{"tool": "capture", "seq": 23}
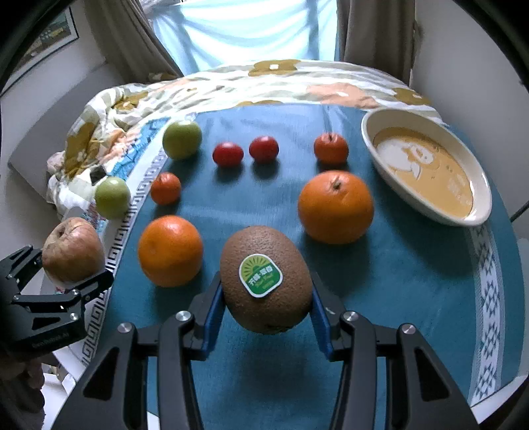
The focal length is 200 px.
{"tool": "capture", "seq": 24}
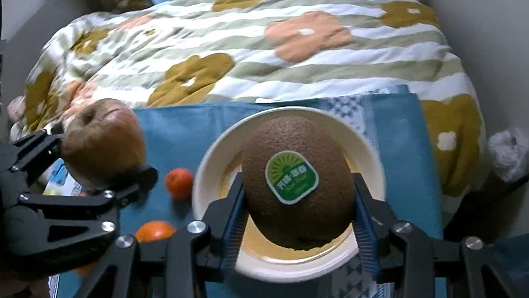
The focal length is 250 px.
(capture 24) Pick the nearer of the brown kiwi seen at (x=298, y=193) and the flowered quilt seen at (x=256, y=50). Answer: the brown kiwi
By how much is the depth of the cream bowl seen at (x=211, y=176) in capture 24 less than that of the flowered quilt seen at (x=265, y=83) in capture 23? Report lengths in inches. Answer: 19 inches
